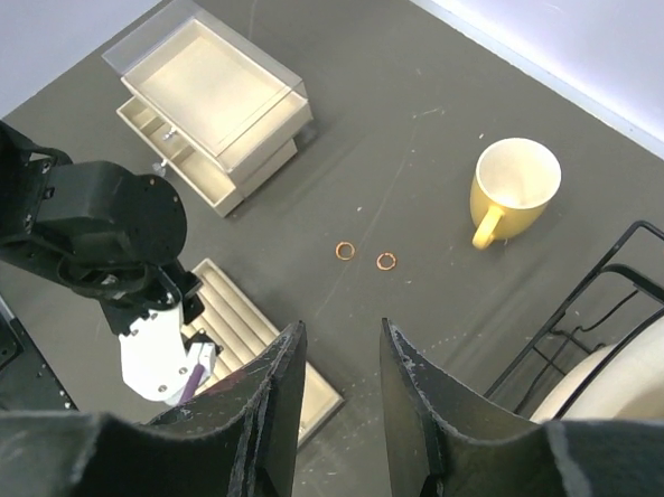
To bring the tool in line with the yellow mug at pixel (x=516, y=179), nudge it right.
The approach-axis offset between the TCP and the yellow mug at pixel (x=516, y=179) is 0.300 m.
